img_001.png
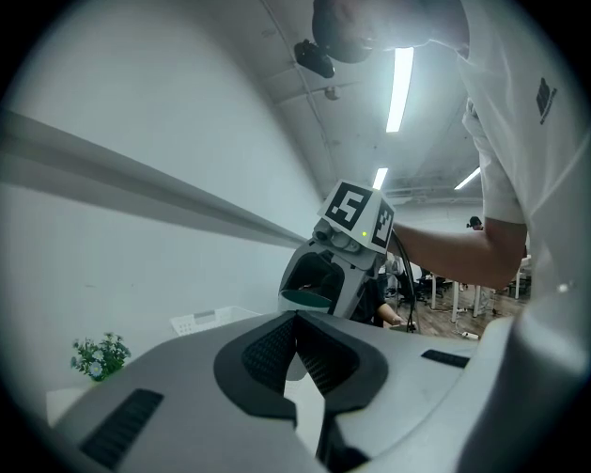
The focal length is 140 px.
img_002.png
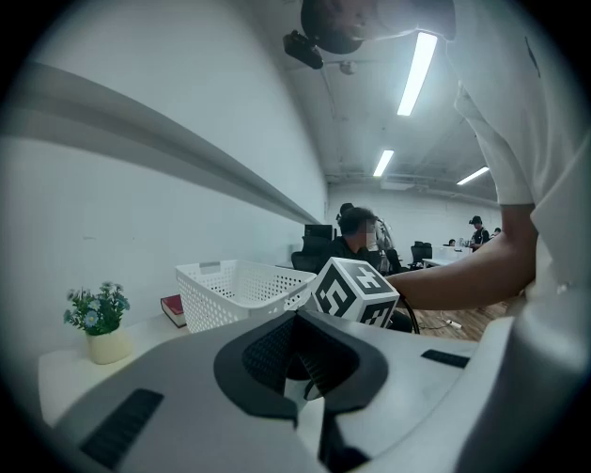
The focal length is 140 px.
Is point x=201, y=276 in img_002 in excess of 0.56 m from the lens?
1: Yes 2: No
2
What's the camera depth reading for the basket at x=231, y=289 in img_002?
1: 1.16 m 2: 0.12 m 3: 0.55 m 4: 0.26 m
3
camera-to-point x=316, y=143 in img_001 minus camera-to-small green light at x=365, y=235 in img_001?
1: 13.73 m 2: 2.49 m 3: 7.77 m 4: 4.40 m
2
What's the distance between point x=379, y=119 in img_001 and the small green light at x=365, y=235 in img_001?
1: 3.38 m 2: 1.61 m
1
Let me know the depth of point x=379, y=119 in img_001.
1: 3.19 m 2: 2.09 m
2
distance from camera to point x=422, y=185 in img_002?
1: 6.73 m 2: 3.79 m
2
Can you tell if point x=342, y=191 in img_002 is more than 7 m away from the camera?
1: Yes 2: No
2
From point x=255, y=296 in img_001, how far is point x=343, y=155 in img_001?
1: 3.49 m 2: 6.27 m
1
